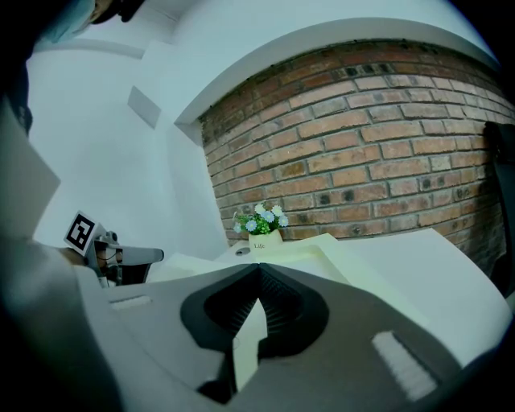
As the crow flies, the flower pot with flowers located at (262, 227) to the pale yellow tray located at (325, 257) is 20.0 cm.
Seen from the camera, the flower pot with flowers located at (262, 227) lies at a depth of 37.8 cm.
